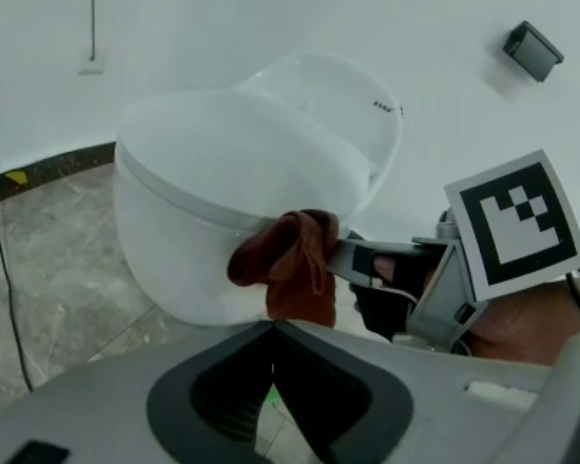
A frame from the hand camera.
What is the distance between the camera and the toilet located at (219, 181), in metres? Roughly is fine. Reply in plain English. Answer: From where the picture was taken, the toilet located at (219, 181) is about 0.19 metres away.
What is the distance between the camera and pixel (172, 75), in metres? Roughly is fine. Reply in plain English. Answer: From where the picture was taken, pixel (172, 75) is about 0.66 metres away.
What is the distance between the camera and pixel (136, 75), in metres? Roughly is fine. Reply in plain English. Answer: From where the picture was taken, pixel (136, 75) is about 0.54 metres away.
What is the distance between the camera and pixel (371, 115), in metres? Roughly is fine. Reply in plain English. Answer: From where the picture was taken, pixel (371, 115) is about 0.46 metres away.
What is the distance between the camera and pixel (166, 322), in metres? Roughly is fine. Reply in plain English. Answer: From where the picture was taken, pixel (166, 322) is about 0.45 metres away.
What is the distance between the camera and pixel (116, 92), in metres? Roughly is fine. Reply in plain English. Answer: From where the picture was taken, pixel (116, 92) is about 0.52 metres away.
